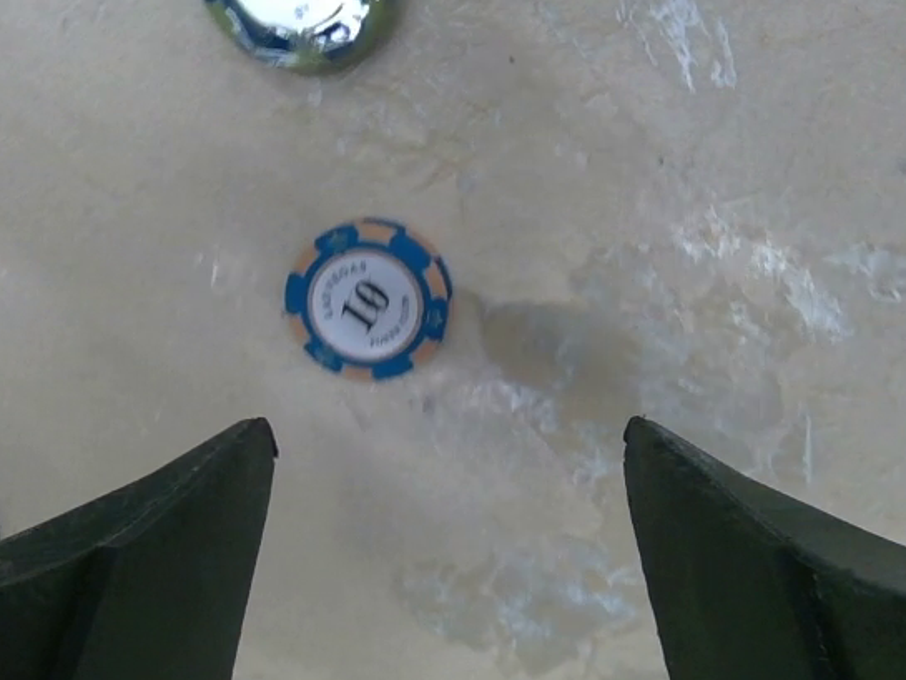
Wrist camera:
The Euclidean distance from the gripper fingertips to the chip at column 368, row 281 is 5.3 centimetres.
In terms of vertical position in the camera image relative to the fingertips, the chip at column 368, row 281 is further up.
